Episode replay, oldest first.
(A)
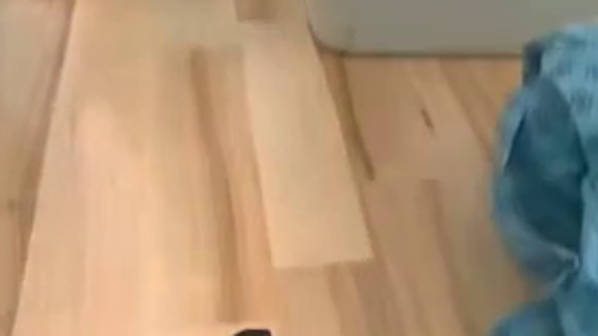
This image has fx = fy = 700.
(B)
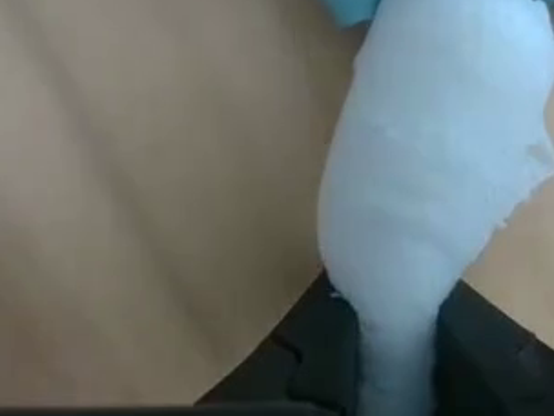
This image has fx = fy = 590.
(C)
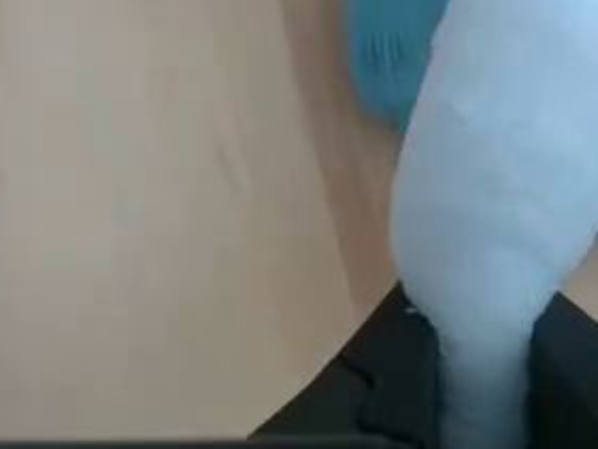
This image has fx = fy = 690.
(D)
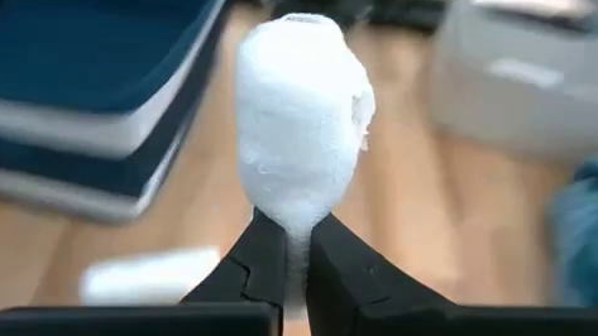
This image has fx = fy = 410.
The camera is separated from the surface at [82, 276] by 24.0 cm.
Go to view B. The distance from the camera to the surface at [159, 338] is 9.7 cm.
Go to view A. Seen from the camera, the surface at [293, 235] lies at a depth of 30.1 cm.
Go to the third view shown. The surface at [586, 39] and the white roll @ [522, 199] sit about 2.0 cm from each other.
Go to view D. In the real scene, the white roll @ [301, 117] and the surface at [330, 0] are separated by 41.3 cm, point to point.
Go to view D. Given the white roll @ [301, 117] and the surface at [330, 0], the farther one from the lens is the surface at [330, 0].
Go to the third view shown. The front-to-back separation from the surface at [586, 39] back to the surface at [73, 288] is 10.1 cm.
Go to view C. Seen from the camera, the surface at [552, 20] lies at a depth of 7.4 cm.
